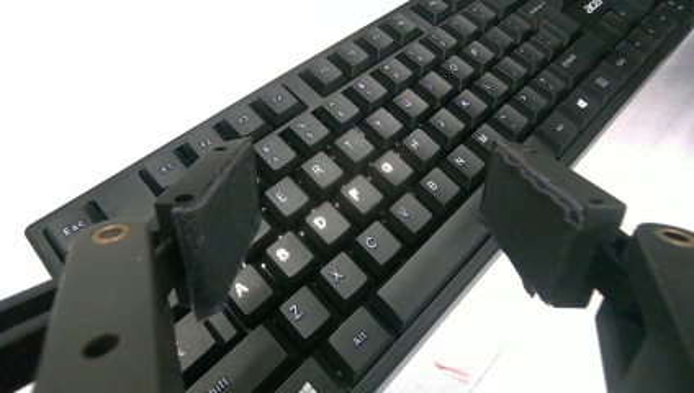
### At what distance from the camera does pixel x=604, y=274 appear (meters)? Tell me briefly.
Maybe 0.07 metres.

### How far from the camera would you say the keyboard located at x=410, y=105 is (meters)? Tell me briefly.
0.17 metres from the camera.

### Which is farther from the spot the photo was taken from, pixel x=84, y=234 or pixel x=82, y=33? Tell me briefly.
Pixel x=82, y=33, it's more distant.

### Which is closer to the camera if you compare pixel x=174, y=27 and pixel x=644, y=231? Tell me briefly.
Closer: pixel x=644, y=231

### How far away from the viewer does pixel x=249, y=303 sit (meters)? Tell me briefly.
Somewhere near 0.12 metres.

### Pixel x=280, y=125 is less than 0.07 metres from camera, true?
No

